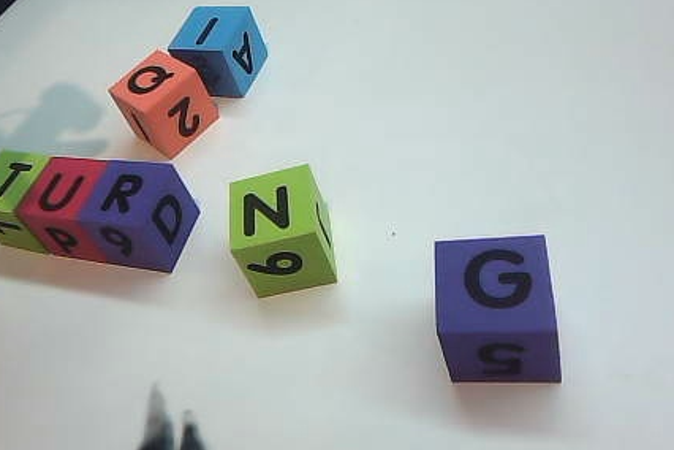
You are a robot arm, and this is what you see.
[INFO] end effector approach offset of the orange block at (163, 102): 15.5 in.
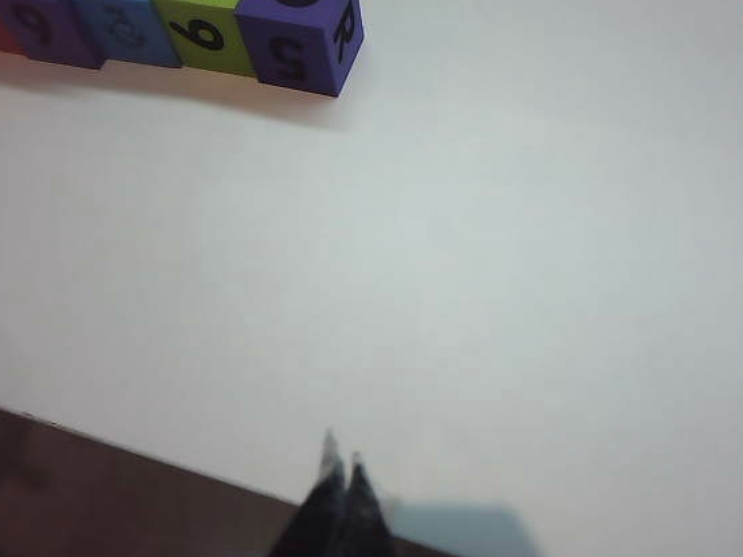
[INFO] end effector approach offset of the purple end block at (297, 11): 10.5 in.
